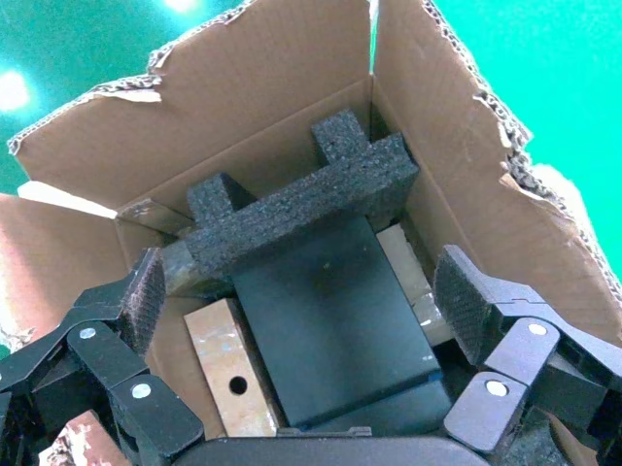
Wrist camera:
camera-to-spot at pixel x=603, y=167 distance (centimetres): 40
range to the spot at pixel x=617, y=172 (centimetres): 40
farther from viewpoint the spot at pixel x=531, y=36 vs the spot at pixel x=487, y=336: spot at pixel x=531, y=36
the spot at pixel x=537, y=107 depth (from camera) (centimetres): 41
the spot at pixel x=533, y=50 depth from viewpoint (centimetres): 41
